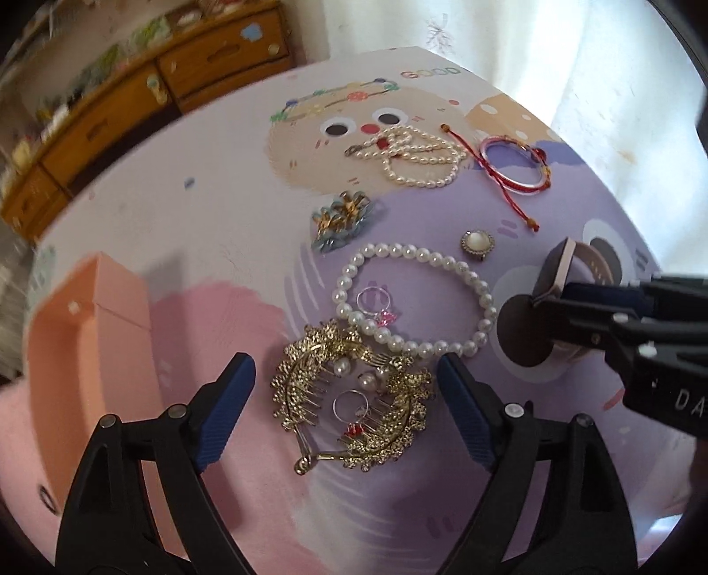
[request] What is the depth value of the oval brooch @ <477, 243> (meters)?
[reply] 0.144 m
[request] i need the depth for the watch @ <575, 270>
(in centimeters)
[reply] 13.3 cm
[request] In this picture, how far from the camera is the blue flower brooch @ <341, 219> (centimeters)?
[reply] 14.2 cm
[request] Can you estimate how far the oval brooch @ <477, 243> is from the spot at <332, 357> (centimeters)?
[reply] 10.2 cm
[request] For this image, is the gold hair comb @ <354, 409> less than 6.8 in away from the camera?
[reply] yes
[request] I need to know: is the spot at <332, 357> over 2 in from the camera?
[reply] yes
